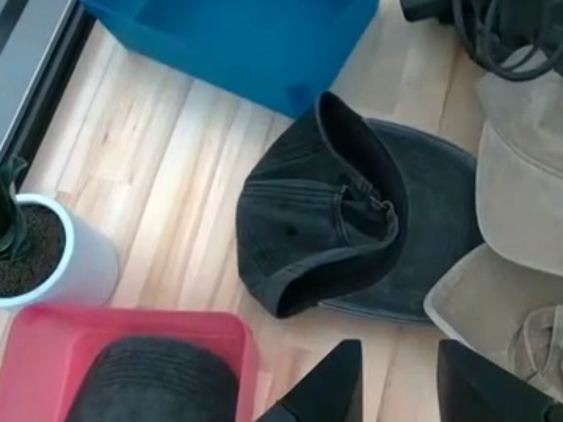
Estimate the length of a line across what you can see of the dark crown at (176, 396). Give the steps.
Physical span ≈ 10.8 cm
Opposite edges: (74, 400), (237, 395)
Span in pixels = √((237 − 74)² + (400 − 395)²) = 163 px
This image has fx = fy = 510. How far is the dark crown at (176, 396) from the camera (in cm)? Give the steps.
Depth = focal length × physical span ÷ span in pixels = 510 × 10.8 ÷ 163 = 33.8 cm
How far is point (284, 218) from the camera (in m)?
0.447
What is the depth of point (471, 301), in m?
0.417
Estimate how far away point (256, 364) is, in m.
0.416
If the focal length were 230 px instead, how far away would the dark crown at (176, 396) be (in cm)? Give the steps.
Depth = focal length × physical span ÷ span in pixels = 230 × 10.8 ÷ 163 = 15.2 cm
